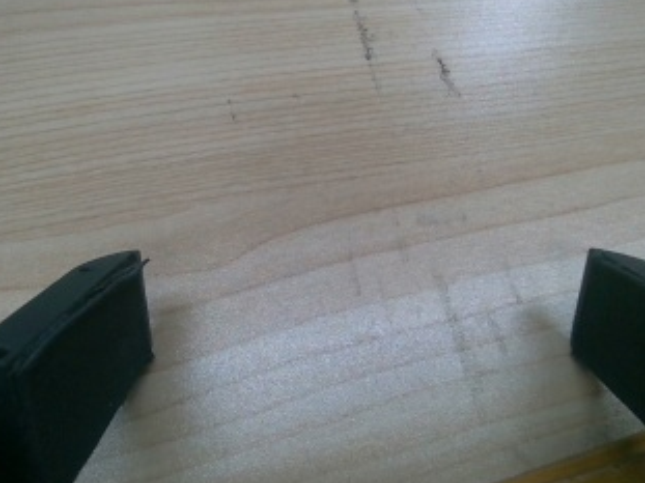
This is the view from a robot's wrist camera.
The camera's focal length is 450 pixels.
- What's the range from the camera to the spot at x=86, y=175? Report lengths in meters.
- 0.119 meters
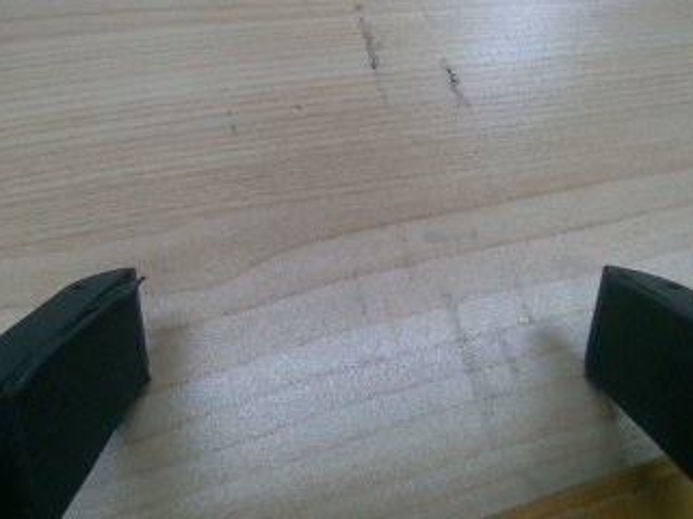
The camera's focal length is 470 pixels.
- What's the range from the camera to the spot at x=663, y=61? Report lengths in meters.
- 0.143 meters
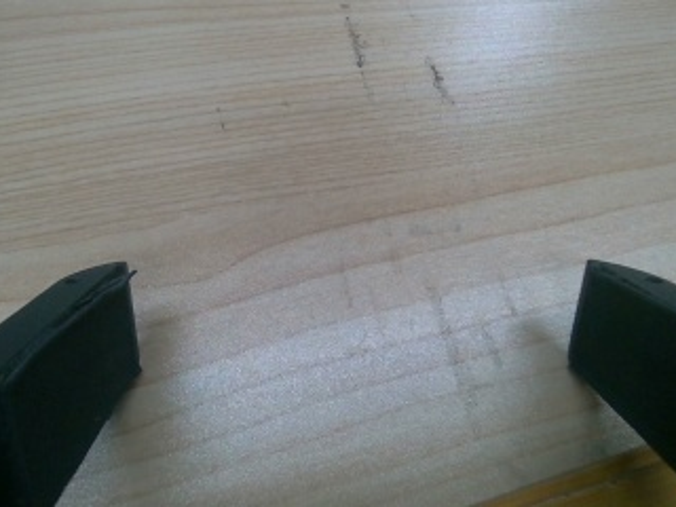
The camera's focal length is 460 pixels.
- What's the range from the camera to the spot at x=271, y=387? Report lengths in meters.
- 0.097 meters
